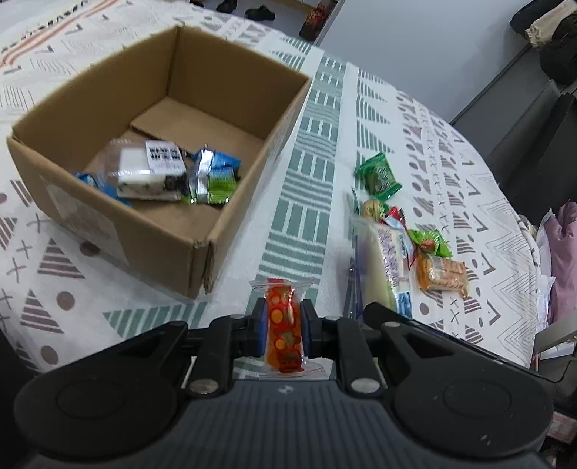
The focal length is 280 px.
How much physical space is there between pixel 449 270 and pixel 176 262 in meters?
0.297

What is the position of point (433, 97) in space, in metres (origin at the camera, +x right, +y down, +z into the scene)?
(0.853, -0.805, 1.311)

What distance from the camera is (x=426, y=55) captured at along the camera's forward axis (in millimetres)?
1115

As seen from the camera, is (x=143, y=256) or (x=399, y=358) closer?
(x=399, y=358)

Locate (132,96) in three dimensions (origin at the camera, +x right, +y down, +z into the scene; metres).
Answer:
(-0.149, -0.133, 0.209)

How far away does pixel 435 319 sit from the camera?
27.3cm

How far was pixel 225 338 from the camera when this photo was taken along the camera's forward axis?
0.084 metres

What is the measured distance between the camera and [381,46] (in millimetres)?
1157

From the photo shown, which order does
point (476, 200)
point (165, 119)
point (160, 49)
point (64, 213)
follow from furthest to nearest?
point (476, 200)
point (165, 119)
point (160, 49)
point (64, 213)

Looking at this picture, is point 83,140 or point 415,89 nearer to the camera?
point 83,140

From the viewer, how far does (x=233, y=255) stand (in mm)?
224

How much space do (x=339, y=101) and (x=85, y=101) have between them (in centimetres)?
37.5

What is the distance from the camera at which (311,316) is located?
115mm

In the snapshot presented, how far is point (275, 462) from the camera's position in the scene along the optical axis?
0.037 metres

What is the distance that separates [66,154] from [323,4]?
76.48 inches

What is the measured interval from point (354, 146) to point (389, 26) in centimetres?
124.8

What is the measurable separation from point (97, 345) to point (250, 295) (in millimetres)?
127

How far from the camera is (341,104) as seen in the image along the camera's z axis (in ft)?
1.351

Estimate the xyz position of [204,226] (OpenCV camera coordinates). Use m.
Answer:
(-0.068, -0.007, 0.216)

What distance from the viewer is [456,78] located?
1.154 m

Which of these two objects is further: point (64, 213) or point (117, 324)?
point (117, 324)

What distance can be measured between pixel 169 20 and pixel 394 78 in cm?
131.7

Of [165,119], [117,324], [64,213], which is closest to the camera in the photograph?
[64,213]
